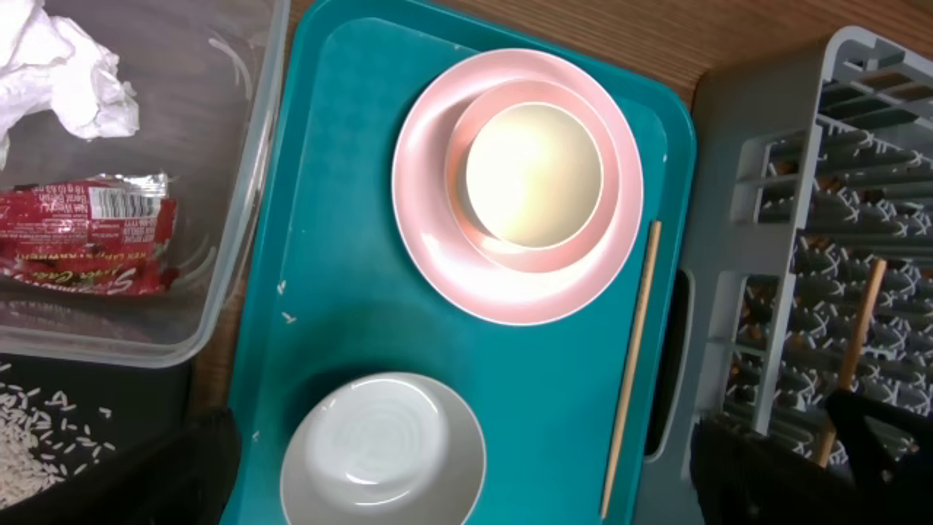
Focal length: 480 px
> What distance along the pointing axis separates the jaws from the pink plate near [506, 296]?
0.219 m
> Along the line the hand is pointing, how far ahead of the fingertips does the tray near [535, 376] lie?
0.212 m
> If the jaws kept going straight ahead, would they pass within 0.05 m of the pink plate near [506, 296]? Answer yes or no.
no
> Test item: indicate whether the tray near [535, 376] is located left or right of the gripper.
right
